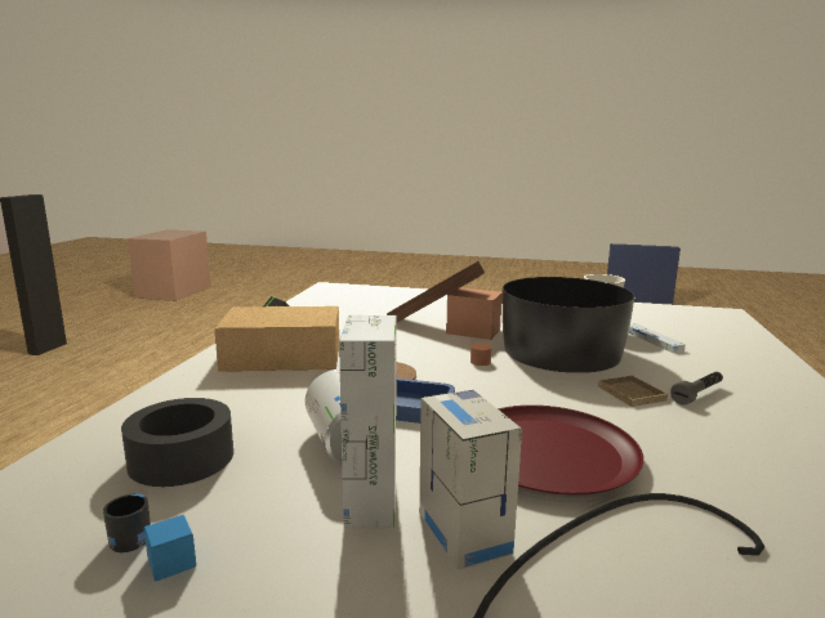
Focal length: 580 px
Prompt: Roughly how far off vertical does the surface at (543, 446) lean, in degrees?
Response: 90

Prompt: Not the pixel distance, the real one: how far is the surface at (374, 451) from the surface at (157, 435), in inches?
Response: 9.4

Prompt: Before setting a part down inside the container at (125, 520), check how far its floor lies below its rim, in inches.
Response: 1.2

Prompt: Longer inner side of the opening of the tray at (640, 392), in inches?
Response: 2.6

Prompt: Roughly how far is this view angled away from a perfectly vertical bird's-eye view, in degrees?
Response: 74

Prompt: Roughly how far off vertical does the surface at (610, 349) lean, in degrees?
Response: 7

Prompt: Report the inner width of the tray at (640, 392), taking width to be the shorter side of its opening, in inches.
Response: 2.2

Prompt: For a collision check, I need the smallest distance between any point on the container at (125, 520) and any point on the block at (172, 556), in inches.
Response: 0.7

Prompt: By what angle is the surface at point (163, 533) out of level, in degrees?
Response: 0

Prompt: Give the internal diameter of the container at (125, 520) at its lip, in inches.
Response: 1.2

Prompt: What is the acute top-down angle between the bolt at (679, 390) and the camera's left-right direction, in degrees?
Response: 38

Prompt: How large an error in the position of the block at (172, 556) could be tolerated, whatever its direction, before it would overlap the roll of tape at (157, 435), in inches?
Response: 3.9

